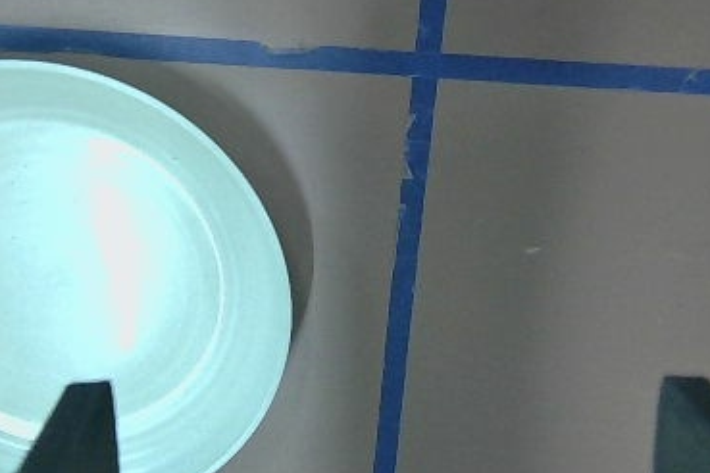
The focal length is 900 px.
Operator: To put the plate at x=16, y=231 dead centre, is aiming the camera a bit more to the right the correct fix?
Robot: No.
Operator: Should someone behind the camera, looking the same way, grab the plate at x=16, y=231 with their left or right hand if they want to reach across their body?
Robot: Right.
